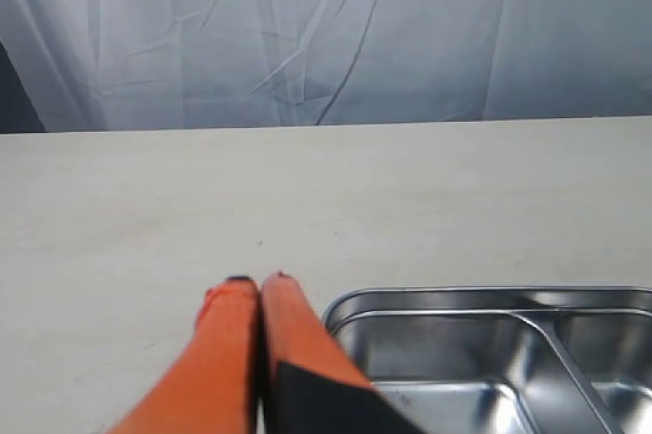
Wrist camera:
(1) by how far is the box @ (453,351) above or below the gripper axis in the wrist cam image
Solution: 15.7 centimetres down
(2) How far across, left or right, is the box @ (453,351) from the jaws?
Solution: 11.5 centimetres right
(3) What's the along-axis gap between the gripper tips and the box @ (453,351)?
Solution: approx. 19.4 centimetres
